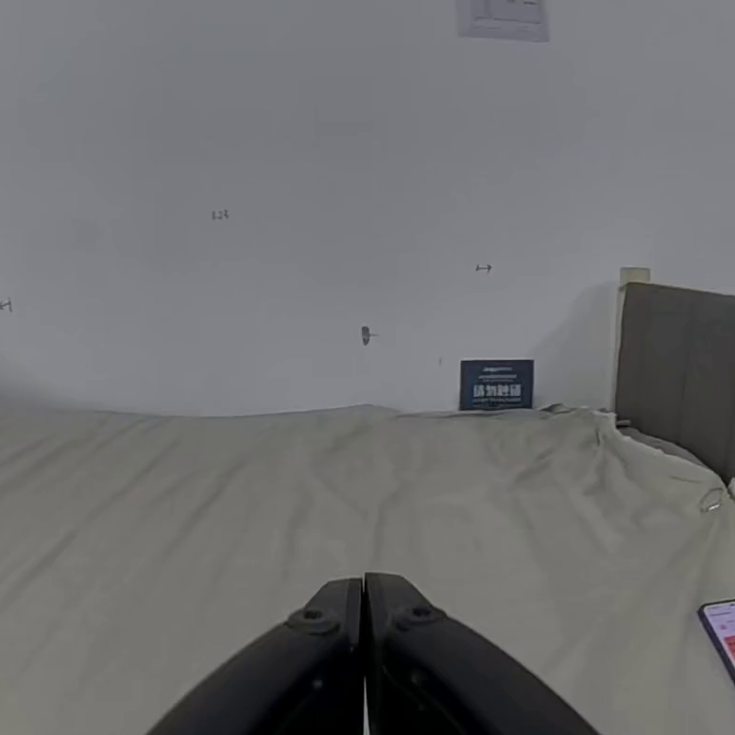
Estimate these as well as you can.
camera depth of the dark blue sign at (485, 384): 125.7 cm.
